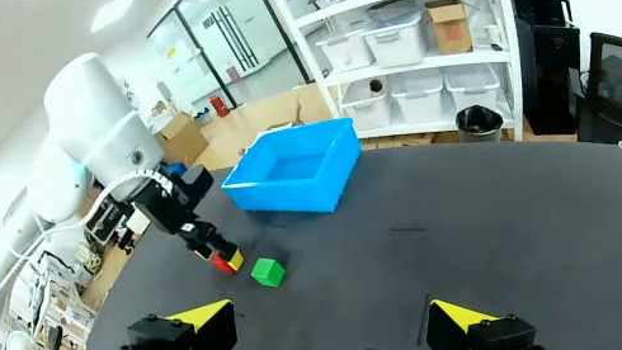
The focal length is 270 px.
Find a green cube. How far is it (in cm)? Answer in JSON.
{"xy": [267, 274], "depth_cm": 34.4}
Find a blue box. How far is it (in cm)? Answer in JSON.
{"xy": [296, 168], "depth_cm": 54.6}
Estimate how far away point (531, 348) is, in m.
0.062
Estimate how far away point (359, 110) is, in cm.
155.8
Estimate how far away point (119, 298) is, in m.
0.499
